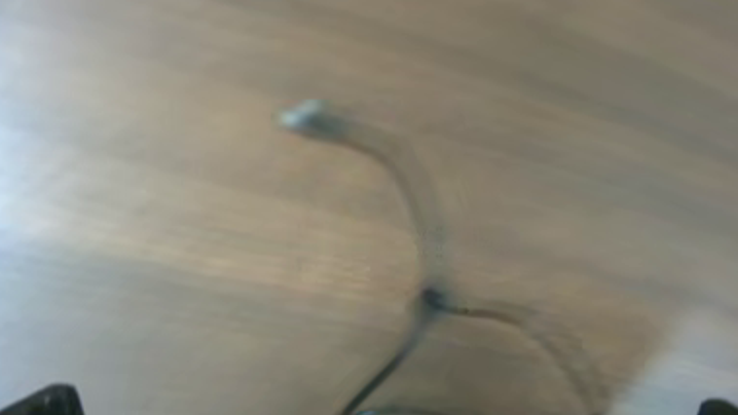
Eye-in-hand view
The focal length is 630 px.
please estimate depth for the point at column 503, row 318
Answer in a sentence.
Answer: The camera is separated from the point at column 503, row 318 by 34.2 cm.
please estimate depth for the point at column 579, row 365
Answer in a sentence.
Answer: The camera is separated from the point at column 579, row 365 by 35.2 cm.
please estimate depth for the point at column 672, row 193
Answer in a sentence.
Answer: The camera is separated from the point at column 672, row 193 by 39.6 cm.
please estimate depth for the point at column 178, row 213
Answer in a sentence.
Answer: The camera is separated from the point at column 178, row 213 by 29.9 cm.
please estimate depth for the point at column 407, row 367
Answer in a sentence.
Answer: The camera is separated from the point at column 407, row 367 by 32.1 cm.
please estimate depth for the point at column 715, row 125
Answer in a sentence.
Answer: The camera is separated from the point at column 715, row 125 by 41.7 cm.
